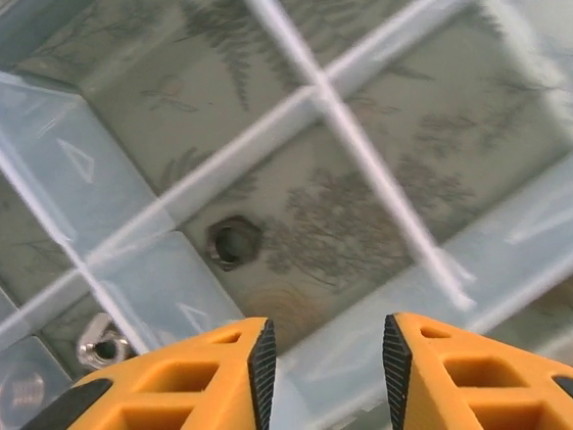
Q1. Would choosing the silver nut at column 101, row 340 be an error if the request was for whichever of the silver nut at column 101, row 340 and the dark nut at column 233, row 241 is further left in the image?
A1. No

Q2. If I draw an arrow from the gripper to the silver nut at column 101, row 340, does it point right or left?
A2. Left

